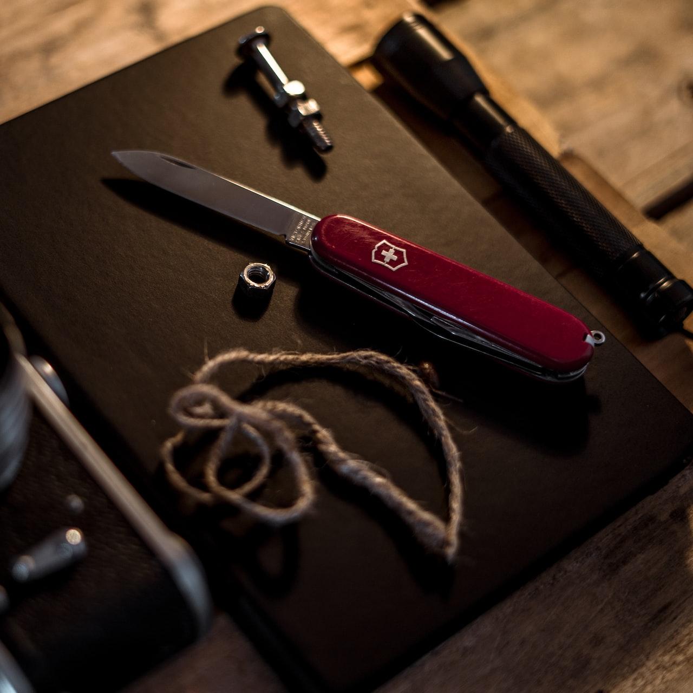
### Check whether the width of the metal screw located at (286,90) is under 3 centimetres. (yes/no)
Yes

### Going by actual dimensions, which is the bigger object here, the brown twine or the swiss army knife located at (397,272)? Tell me briefly.
The swiss army knife.

### If I'm looking through this camera, how far away is the swiss army knife located at (397,272)? Report lengths in centimeters. Tell me briefly.
Approximately 34.1 centimetres.

